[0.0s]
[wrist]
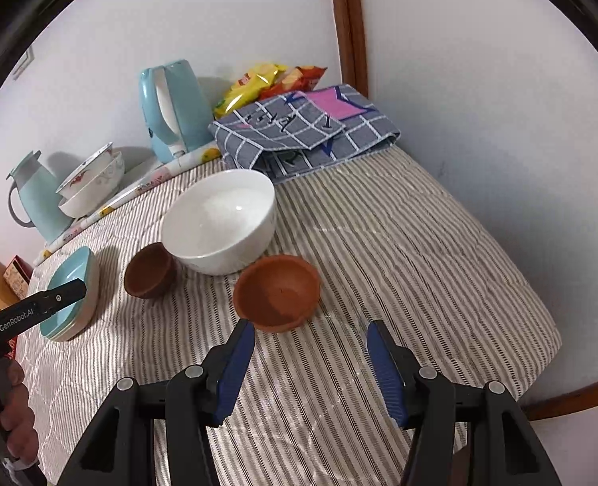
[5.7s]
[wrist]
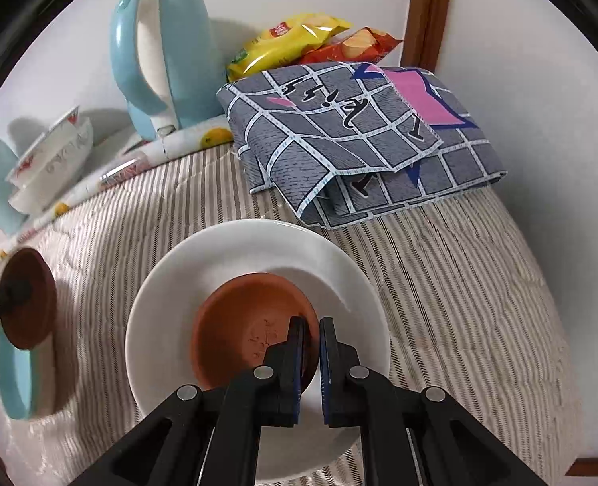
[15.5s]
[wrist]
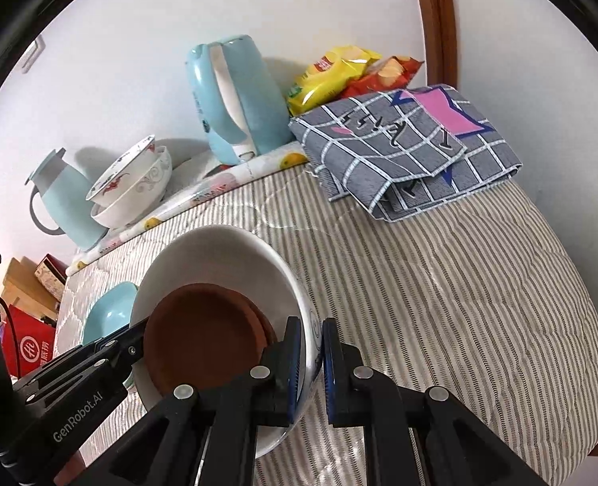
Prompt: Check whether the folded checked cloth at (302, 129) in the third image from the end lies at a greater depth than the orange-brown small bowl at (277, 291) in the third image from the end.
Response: yes

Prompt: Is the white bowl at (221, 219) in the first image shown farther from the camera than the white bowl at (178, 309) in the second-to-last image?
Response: yes

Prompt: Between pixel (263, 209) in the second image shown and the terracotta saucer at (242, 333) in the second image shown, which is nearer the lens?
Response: the terracotta saucer at (242, 333) in the second image shown

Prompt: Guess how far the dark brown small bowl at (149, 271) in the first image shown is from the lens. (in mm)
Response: ~248 mm

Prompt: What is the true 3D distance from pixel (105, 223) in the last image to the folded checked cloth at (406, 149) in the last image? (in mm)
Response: ~486 mm

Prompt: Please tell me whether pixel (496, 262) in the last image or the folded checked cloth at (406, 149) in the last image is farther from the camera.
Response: the folded checked cloth at (406, 149) in the last image

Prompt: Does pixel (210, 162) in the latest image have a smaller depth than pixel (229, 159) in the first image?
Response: no

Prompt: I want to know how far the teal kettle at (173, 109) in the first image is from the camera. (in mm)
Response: ~356 mm

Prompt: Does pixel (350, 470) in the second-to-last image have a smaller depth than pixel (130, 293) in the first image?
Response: yes

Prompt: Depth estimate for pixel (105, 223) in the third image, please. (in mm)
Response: ~340 mm

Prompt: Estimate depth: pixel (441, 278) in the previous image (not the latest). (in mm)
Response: ~164 mm

